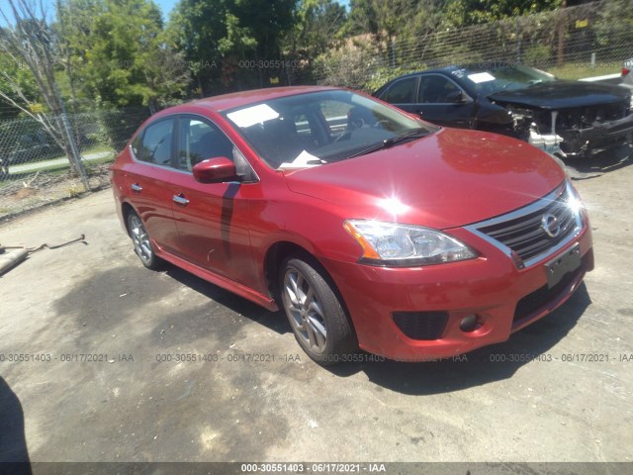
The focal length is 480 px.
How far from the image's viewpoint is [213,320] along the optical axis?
13.0ft

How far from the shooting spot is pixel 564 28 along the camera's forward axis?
1234 cm

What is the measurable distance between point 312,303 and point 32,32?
11563mm

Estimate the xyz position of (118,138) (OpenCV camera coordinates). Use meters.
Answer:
(-5.62, -2.81, 13.45)

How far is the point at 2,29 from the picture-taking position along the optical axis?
10492 millimetres

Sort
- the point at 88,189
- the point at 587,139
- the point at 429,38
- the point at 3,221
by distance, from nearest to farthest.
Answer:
the point at 587,139 → the point at 3,221 → the point at 88,189 → the point at 429,38

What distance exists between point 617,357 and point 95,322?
4119 millimetres

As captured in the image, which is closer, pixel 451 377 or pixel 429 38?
pixel 451 377

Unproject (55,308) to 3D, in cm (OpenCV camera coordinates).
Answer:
(-266, 72, 484)

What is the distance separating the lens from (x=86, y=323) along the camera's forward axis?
440 cm

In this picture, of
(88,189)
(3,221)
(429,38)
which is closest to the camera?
(3,221)

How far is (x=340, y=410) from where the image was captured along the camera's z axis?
2680mm

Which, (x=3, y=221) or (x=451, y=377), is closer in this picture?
(x=451, y=377)

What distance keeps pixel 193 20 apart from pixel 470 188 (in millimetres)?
19313

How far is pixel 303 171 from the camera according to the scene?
3.00 m

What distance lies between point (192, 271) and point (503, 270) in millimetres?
2738

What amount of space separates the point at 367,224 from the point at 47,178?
38.9ft

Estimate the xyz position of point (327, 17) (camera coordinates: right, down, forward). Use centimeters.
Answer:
(57, -1098, 2370)

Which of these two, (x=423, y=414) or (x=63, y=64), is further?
(x=63, y=64)

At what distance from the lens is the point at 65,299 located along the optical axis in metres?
5.01

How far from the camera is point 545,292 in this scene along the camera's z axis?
2.63 m

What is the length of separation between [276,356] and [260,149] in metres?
1.43

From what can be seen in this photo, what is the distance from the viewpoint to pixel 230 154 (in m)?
3.40
